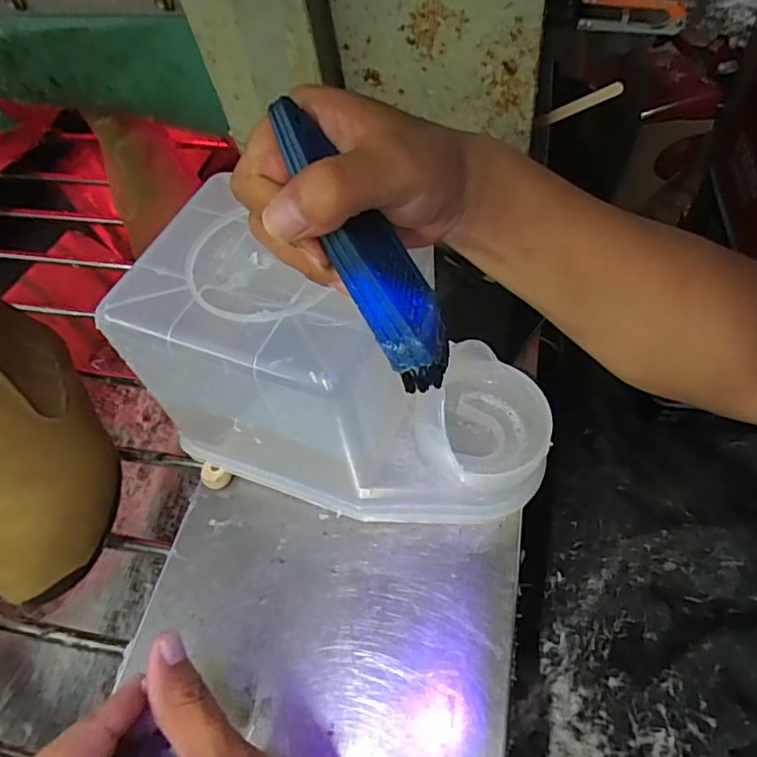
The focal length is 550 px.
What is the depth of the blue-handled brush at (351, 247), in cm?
24.1
